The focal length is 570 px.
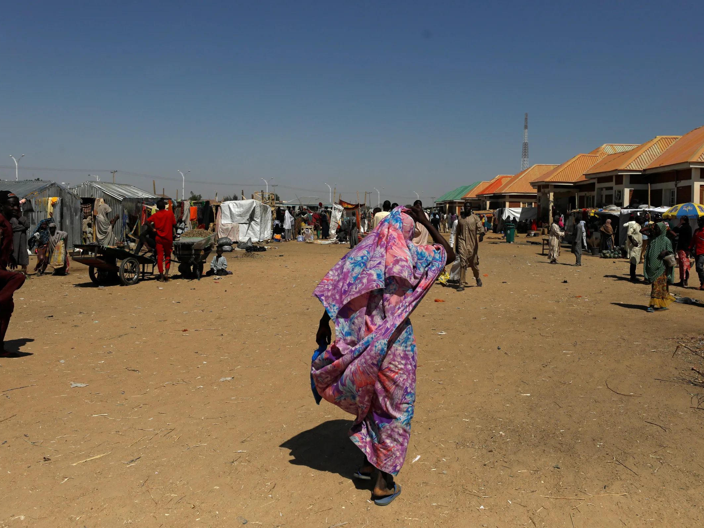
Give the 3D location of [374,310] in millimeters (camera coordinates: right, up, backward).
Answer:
(126, -258, -3188)

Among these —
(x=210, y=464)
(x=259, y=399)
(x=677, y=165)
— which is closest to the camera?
(x=210, y=464)

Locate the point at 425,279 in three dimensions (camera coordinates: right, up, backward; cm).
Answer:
(42, -9, -325)

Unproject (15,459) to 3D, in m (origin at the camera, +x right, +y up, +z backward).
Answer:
(-2.21, -1.29, -3.77)

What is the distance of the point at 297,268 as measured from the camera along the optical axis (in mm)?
16038

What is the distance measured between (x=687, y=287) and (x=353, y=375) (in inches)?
444

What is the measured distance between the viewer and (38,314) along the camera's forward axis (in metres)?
8.83

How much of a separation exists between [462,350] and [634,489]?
3.29 metres

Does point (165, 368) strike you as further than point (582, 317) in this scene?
No

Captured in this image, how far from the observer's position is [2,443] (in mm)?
4038

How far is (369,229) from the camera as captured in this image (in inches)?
1093

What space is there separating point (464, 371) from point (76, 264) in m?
14.0

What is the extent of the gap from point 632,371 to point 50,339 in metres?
6.70

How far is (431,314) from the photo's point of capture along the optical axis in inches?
346

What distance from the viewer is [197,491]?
3368 mm

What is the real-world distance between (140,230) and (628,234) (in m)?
14.2

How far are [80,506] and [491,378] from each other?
3.72 m

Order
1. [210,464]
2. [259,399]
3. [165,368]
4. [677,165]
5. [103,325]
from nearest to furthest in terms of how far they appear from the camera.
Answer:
[210,464], [259,399], [165,368], [103,325], [677,165]

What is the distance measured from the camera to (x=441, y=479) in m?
3.51

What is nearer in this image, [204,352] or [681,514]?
[681,514]

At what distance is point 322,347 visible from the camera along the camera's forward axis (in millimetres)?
3473

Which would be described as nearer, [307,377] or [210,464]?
[210,464]

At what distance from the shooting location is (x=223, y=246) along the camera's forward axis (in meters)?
20.7
